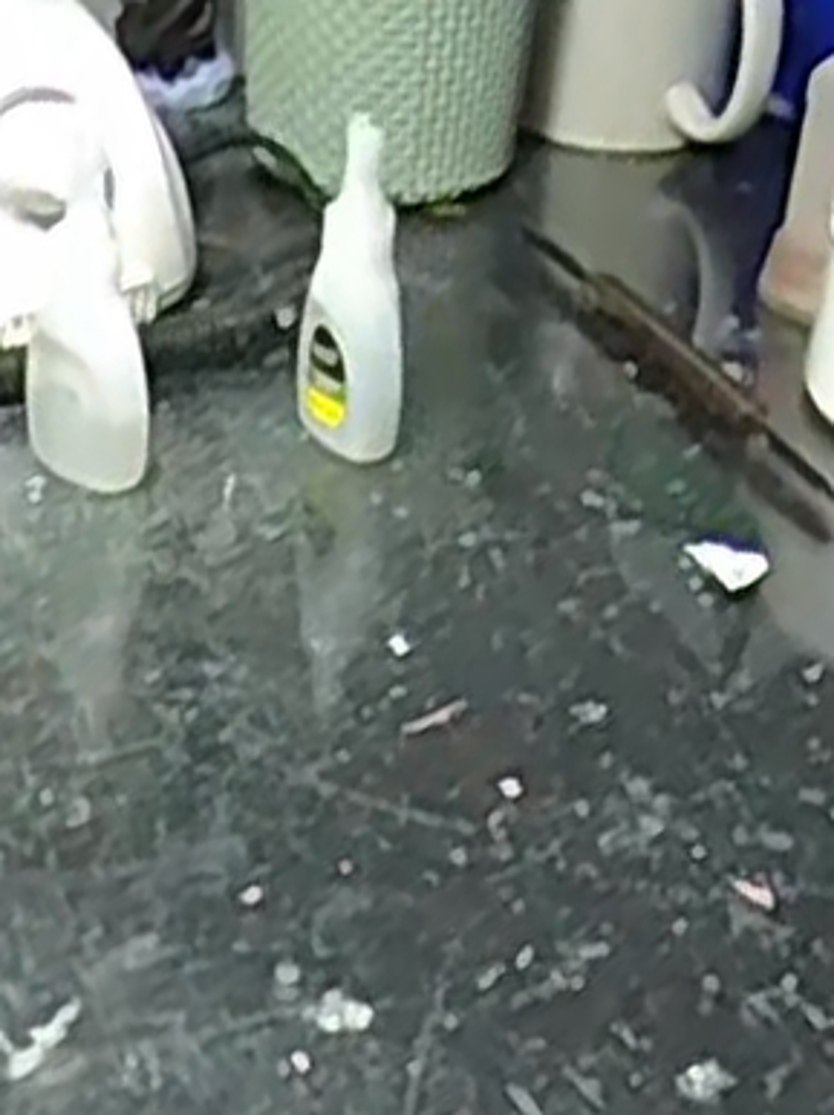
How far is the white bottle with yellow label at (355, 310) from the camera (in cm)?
50.3
